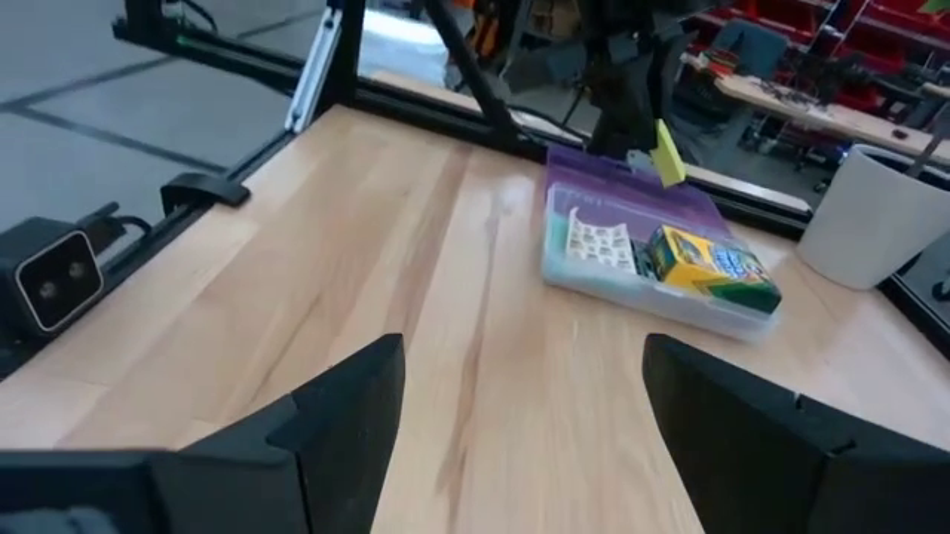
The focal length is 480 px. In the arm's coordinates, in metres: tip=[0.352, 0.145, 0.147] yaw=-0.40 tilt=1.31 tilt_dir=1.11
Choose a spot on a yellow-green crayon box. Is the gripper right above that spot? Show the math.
Yellow-green crayon box: at (701, 266)
Spot straight below the gripper: below the picture
Error right in the picture ≈ 0.209 m
Error up in the picture ≈ 0.256 m
Picture right, in the arm's axes = (cos(yaw), sin(yaw)) = (cos(-0.40), sin(-0.40)) = (0.921, -0.389)
Picture up, in the arm's axes = (-sin(yaw), cos(yaw)) = (0.389, 0.921)
Move = error right × picture right + error up × picture up = 0.209 × (0.921, -0.389) + 0.256 × (0.389, 0.921) = (0.292, 0.154) m
New position = tip + move = (0.352, 0.145) + (0.292, 0.154) = (0.644, 0.299) m
Length of the move = √(0.292² + 0.154²) = 0.330 m
Lined up (within 0.02 m)? 0.330 ≥ 0.02, so no
